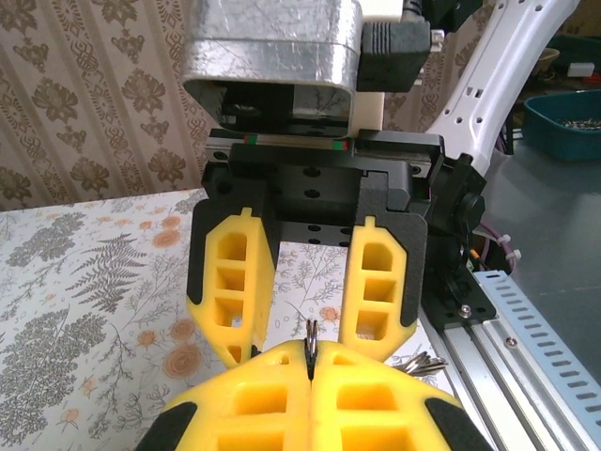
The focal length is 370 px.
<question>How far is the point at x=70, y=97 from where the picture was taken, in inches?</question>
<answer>About 22.9 in from the camera.</answer>
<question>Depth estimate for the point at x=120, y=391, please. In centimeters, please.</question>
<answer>Somewhere near 35.1 cm.</answer>
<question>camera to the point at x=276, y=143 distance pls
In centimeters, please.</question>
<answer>Roughly 14.6 cm.</answer>
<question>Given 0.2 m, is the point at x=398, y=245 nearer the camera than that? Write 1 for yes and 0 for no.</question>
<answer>1</answer>
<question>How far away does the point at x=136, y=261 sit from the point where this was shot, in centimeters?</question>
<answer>The depth is 50.0 cm.</answer>
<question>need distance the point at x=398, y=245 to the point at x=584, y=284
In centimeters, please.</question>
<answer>Around 41.6 cm.</answer>
